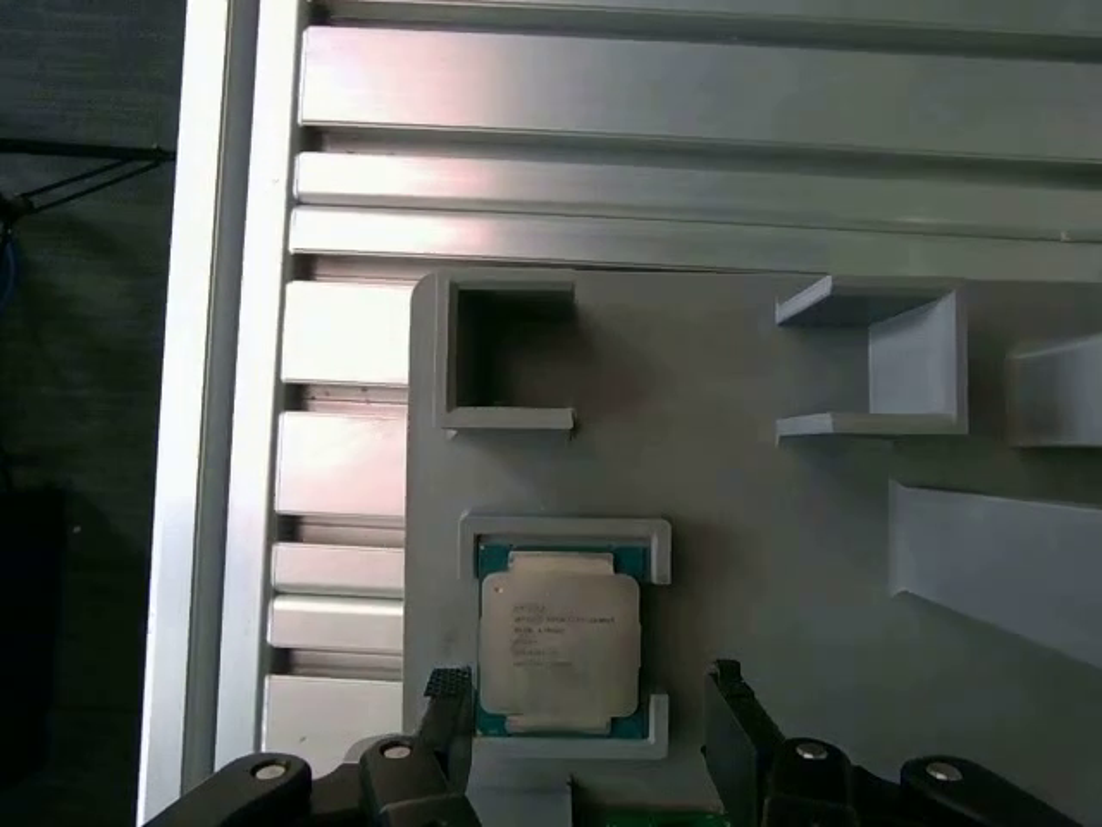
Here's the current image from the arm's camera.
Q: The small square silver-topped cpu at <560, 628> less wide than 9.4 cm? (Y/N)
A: Y
